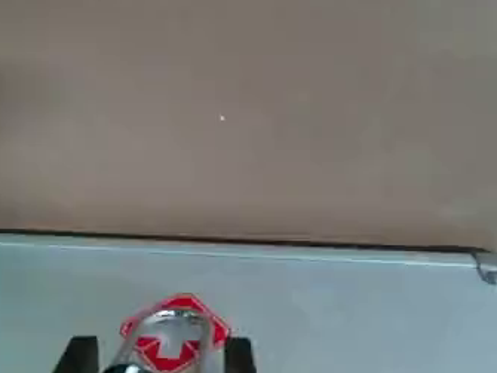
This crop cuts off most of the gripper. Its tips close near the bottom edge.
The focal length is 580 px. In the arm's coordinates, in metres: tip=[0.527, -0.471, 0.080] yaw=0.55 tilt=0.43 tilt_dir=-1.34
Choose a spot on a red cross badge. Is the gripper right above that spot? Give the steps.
Red cross badge: pixel (174, 330)
Where the gripper would land: (166, 356)
Offset right in the image ≈ 0.001 m
Offset up in the image ≈ 0.001 m
Image right, in the arm's axes = (cos(yaw), sin(yaw)) = (cos(0.55), sin(0.55)) = (0.853, 0.523)
Image up, in the arm's axes = (-sin(yaw), cos(yaw)) = (-0.523, 0.853)
Move = offset right × image right + offset up × image up = 0.001 × (0.853, 0.523) + 0.001 × (-0.523, 0.853) = (0.000, 0.001) m
New position = tip + move = (0.527, -0.471) + (0.000, 0.001) = (0.527, -0.470) m
Distance to move = √(0.000² + 0.001²) = 0.001 m
Lined up (within 0.02 m)? 0.001 < 0.02, so yes
